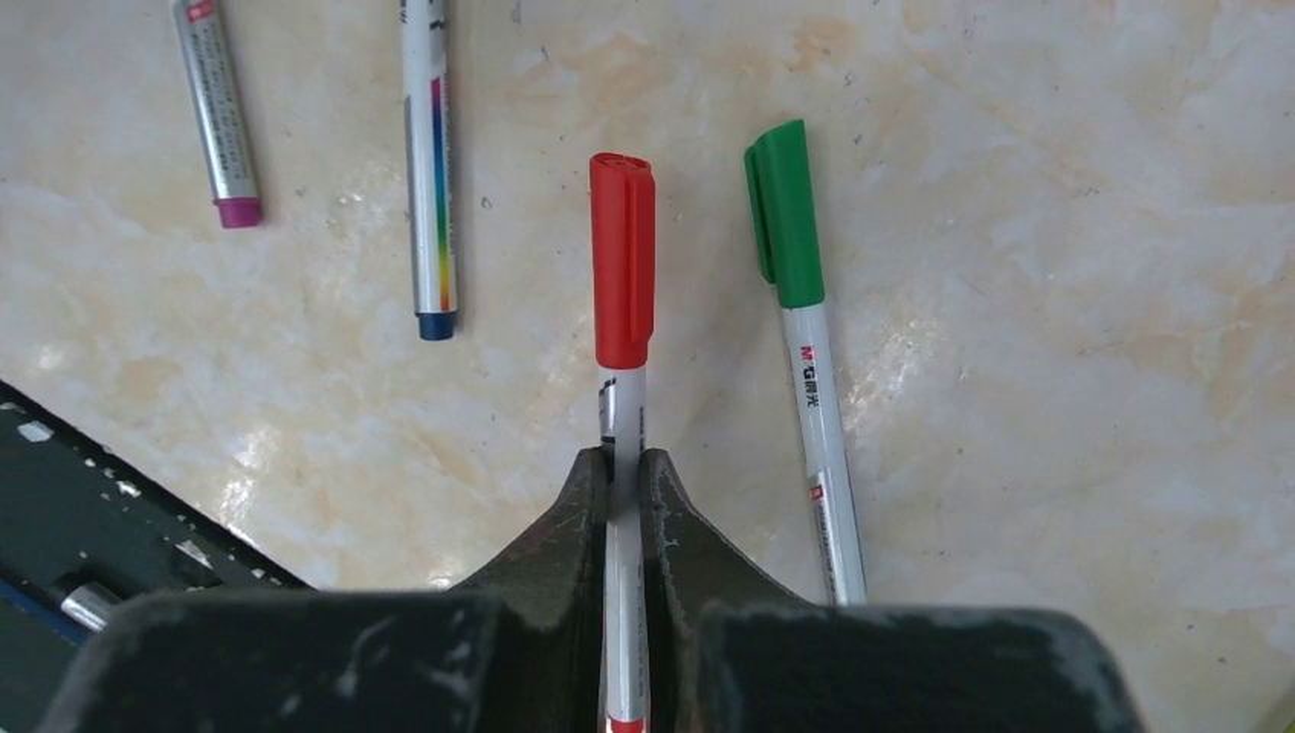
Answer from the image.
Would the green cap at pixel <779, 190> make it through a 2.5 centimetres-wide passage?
yes
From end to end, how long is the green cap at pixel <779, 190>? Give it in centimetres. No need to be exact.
~4 centimetres
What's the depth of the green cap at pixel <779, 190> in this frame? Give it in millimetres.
~150 millimetres
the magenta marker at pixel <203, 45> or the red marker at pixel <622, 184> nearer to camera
the red marker
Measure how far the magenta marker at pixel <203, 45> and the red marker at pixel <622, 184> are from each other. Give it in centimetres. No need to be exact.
~12 centimetres
